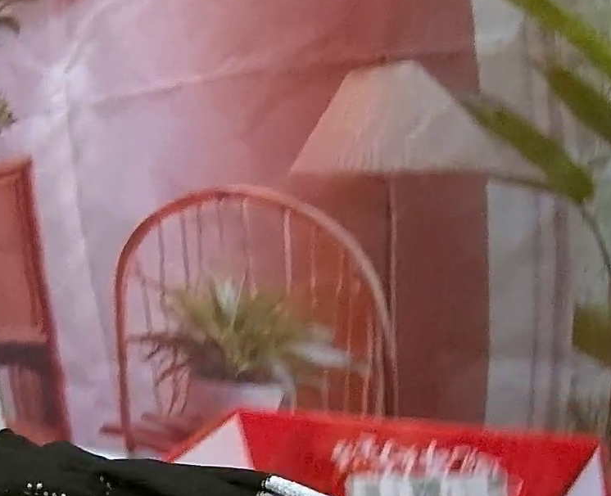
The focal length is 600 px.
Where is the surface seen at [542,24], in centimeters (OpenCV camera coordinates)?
(25.3, -25.0, 59.5)

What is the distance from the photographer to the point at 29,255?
944 mm

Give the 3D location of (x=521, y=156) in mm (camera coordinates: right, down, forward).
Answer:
(229, -105, 625)

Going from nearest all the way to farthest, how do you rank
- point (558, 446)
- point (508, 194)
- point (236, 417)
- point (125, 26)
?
point (558, 446) < point (236, 417) < point (508, 194) < point (125, 26)

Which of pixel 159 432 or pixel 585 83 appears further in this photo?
pixel 159 432

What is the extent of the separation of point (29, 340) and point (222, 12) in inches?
24.80

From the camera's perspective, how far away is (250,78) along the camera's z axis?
744 mm

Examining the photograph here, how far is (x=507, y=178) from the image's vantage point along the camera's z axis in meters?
0.63

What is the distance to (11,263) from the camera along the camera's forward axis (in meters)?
0.96

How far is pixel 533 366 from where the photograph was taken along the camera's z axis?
644mm

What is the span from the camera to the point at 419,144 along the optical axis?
2.193ft

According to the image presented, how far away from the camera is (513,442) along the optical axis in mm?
425

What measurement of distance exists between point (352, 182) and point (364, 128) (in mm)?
65

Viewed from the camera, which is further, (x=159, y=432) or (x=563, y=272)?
(x=159, y=432)

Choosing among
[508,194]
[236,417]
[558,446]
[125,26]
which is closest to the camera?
[558,446]

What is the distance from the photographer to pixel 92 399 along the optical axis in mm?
925

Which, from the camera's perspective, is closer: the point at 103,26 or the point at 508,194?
the point at 508,194

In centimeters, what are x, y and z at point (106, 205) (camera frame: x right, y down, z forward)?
(-28.5, -6.8, 86.0)

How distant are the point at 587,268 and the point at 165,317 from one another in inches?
21.88

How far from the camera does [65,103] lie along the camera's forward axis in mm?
874

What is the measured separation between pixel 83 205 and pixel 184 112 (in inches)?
8.96

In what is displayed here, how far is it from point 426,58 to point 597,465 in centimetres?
45.7

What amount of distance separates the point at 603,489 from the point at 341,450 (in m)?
0.22
